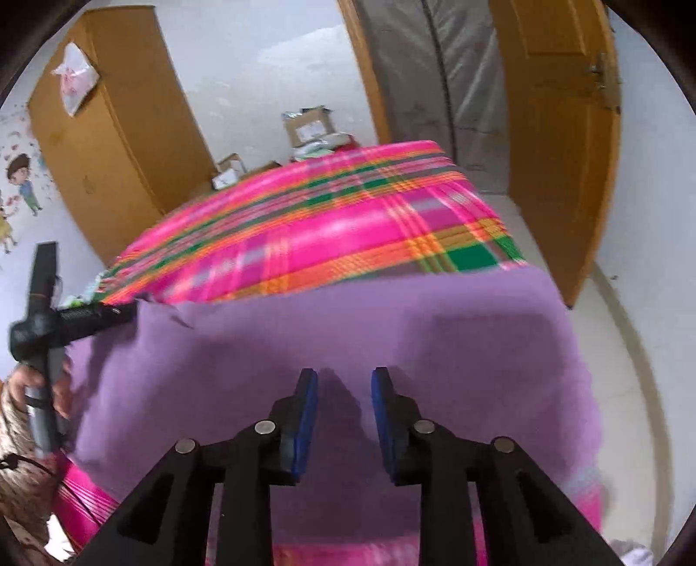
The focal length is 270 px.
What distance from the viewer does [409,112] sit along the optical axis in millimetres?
1246

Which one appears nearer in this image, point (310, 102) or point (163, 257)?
point (163, 257)

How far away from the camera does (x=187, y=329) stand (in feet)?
0.644

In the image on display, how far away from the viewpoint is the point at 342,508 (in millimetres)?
105

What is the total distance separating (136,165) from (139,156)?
45 millimetres

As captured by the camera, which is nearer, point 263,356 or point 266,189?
point 263,356

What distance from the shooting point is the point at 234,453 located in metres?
0.065

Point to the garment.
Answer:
(435, 327)

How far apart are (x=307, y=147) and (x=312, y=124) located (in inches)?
4.68

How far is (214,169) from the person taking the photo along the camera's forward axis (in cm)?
131.7

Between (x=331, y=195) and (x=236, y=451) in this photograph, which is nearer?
(x=236, y=451)

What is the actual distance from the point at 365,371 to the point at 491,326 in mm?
82

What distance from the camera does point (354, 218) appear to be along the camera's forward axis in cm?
29.9

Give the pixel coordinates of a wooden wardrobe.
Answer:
(109,144)

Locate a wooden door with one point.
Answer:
(561, 131)

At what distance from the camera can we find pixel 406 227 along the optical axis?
26.3cm

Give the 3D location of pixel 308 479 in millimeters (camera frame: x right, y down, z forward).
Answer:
(-19, 90, 117)

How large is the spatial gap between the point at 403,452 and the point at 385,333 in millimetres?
95

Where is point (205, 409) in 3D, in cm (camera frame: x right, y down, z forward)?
(-9.3, 6.9, 15.1)

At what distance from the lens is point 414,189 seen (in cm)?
32.2
